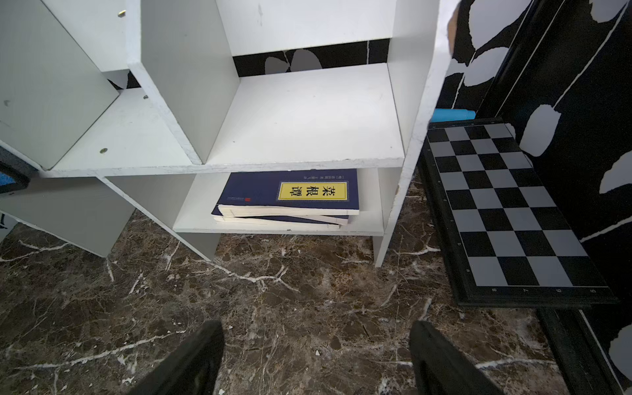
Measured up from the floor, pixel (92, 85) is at 27.2cm.
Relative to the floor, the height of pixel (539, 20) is 18.5cm.
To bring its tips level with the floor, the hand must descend 27.9cm.
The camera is 38.5cm above the floor.
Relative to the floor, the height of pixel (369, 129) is 24.4cm.
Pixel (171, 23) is 33.4cm above the floor.
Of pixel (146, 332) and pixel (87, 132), pixel (87, 132) is higher.
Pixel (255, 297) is 0.0cm above the floor.
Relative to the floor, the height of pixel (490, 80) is 7.4cm.
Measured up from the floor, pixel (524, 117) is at 5.4cm.
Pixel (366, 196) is 11.5cm above the floor.
